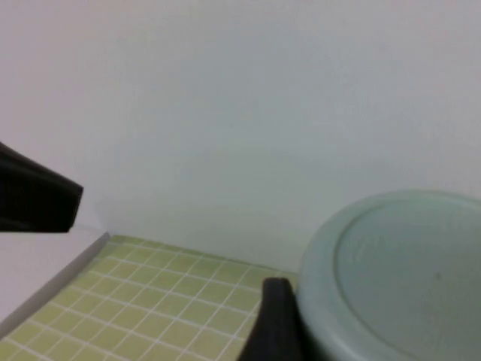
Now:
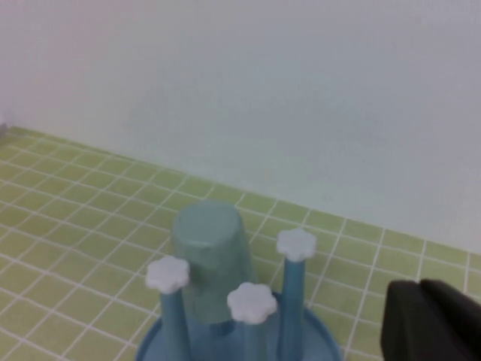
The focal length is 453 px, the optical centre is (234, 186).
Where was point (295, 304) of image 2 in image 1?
out of view
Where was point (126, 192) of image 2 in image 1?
[218, 298]
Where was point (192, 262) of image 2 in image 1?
out of view
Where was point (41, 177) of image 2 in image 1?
[139, 289]
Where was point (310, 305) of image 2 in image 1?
out of view
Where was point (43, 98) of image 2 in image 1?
[135, 208]
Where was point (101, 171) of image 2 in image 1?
[193, 276]
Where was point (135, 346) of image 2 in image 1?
out of view
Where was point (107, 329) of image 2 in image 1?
out of view
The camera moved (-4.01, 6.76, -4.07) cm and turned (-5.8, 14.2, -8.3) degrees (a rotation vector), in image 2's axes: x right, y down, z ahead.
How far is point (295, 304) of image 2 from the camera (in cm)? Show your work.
In image 1: out of view, so can't triangulate
Estimated depth ≈ 36.9 cm
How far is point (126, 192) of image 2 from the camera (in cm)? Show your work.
In image 1: (218, 298)
Lens distortion: small
Corrected for the turn = (218, 298) rotated by (5.8, -14.2, 8.3) degrees = (91, 242)
Shift in y = 242 − 192 = 50 px
Pixels from centre = 242 − 186 = 56 px
Depth = (focal length × move down − pixels from centre × move ahead) ÷ shift = (453 × 6.76 − 56 × (-4.07)) ÷ 50 = (3062.28 − (-227.92)) ÷ 50 = 3290.2 ÷ 50 = 65.8 cm
